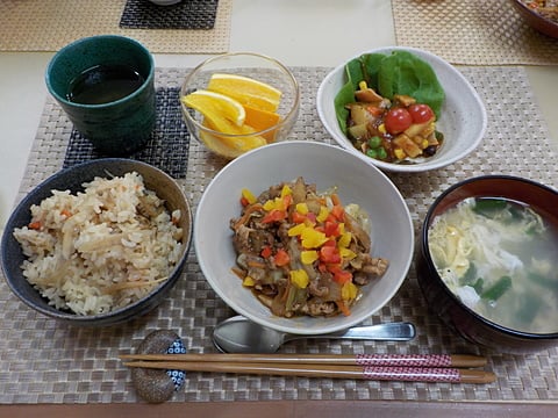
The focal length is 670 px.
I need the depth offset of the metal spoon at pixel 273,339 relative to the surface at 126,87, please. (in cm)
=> Close to -8.0 cm.
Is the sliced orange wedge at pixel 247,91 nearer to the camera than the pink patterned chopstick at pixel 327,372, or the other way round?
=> The pink patterned chopstick.
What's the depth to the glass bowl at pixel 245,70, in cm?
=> Roughly 55.5 cm.
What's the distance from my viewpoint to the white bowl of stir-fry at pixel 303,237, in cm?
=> Depth: 41.7 cm.
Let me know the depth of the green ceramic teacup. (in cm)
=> Depth: 49.2 cm.
